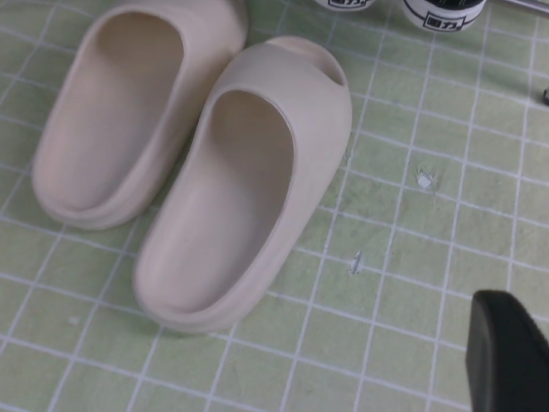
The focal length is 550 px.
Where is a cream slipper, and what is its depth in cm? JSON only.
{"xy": [273, 126], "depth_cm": 45.2}
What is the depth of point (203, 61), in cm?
43.3
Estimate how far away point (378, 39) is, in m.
0.53
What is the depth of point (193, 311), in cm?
37.7
